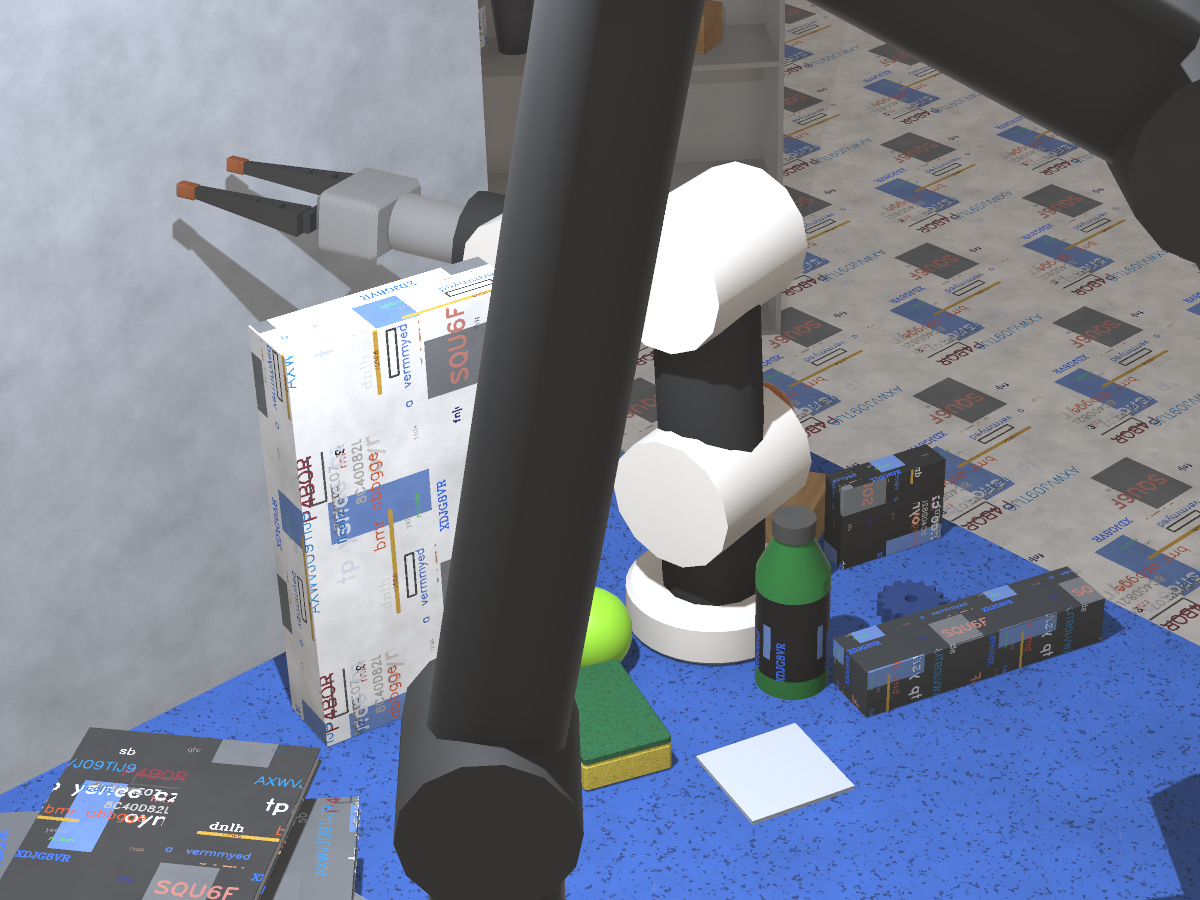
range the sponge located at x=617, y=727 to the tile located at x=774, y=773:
0.11 metres
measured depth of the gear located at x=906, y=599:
1.75 metres
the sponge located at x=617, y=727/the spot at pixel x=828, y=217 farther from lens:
the spot at pixel x=828, y=217
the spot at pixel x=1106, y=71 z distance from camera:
1.06 metres
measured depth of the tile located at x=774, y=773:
1.59 metres
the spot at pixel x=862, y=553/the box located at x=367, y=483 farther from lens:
the spot at pixel x=862, y=553
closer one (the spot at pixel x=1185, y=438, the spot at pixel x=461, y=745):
the spot at pixel x=461, y=745
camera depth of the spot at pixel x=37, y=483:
1.96 metres
